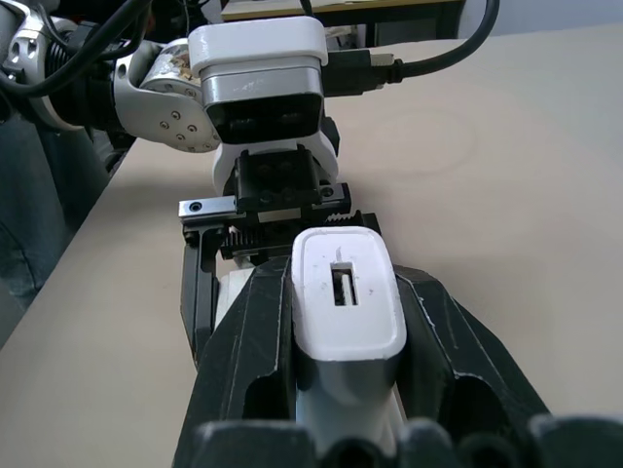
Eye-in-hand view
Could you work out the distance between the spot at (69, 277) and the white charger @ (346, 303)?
7.9 inches
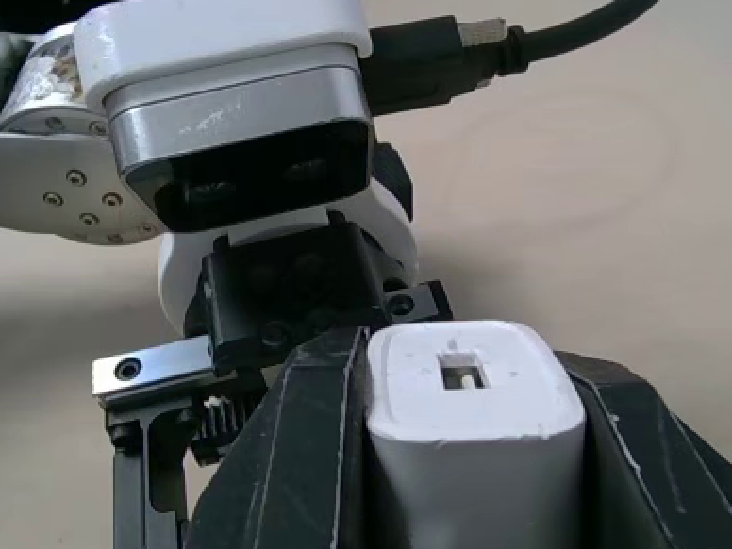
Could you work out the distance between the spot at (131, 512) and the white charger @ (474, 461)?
3.6 inches
